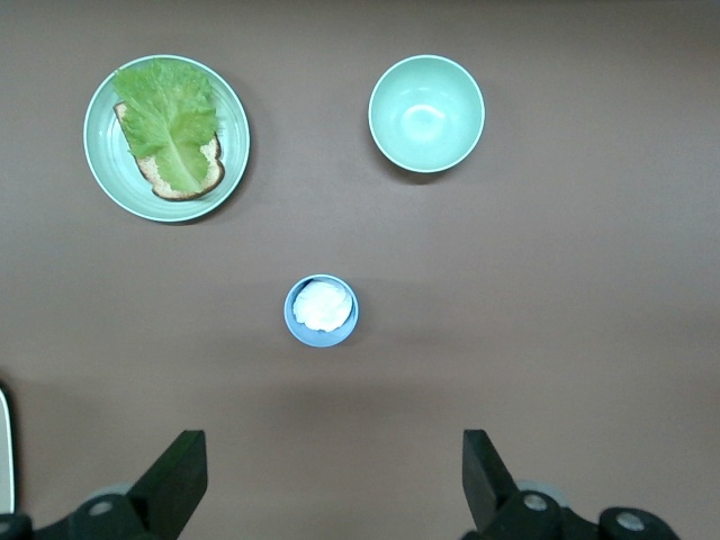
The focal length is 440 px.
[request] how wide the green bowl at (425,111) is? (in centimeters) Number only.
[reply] 13.4
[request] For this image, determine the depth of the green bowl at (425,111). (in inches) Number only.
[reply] 21.3
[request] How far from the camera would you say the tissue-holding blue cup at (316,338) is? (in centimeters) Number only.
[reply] 54.4
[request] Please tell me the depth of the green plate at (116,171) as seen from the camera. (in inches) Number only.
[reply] 21.2
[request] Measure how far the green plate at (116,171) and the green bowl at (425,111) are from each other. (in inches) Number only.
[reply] 15.4
